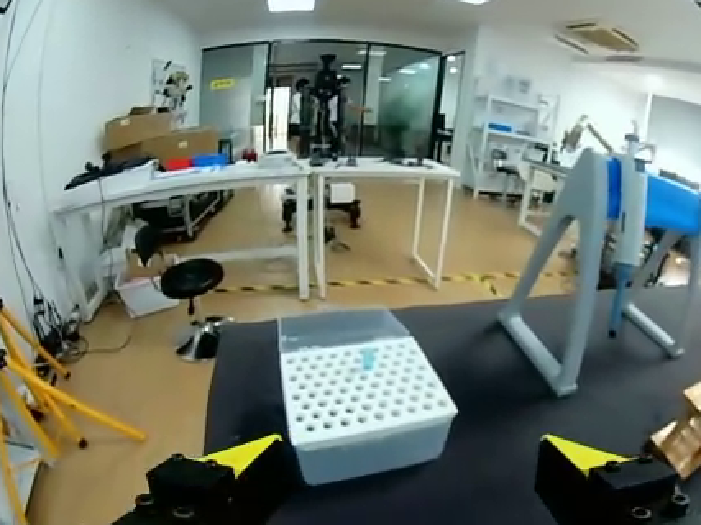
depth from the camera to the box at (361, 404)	25 cm
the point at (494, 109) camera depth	421 cm
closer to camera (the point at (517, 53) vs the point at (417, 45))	the point at (517, 53)
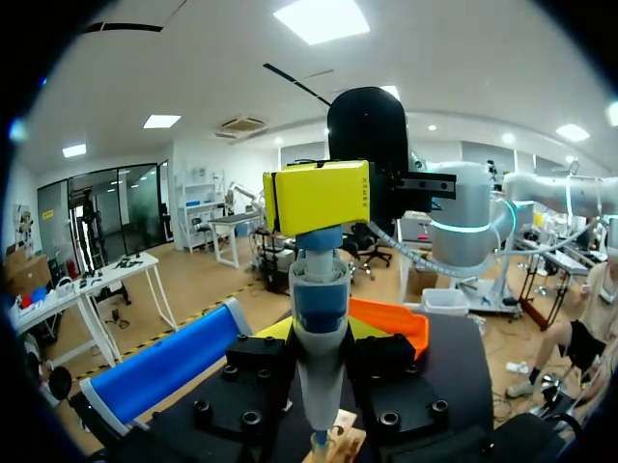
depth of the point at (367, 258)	334 cm
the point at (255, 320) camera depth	179 cm
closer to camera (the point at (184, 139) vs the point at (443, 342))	the point at (443, 342)
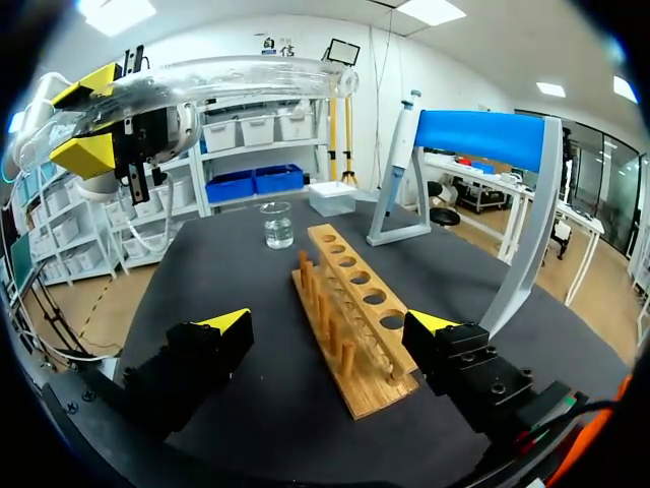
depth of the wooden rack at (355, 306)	18 cm
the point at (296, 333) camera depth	24 cm
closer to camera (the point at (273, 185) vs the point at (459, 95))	the point at (273, 185)
